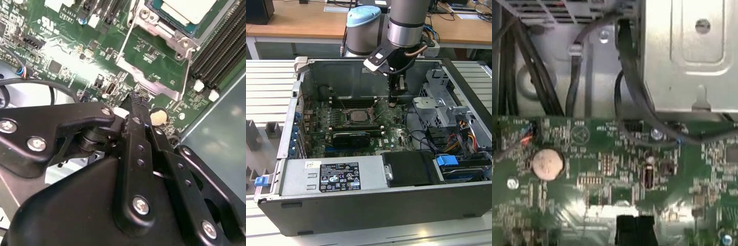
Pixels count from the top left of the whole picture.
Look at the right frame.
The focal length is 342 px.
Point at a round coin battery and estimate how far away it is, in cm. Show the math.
Pixel: (547, 164)
Edge pixels: (536, 175), (558, 153)
Span in the image = √((558 - 536)² + (175 - 153)²) = 31 px
True span ≈ 2.0 cm
Depth = focal length × true span / span in the image = 342 × 2.0 / 31 = 22.1 cm
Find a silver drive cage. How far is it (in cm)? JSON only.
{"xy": [700, 17], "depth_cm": 14.2}
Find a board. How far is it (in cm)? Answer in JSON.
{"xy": [588, 219], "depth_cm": 22.4}
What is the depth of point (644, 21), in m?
0.144
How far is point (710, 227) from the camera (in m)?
0.224
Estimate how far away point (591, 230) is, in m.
0.224
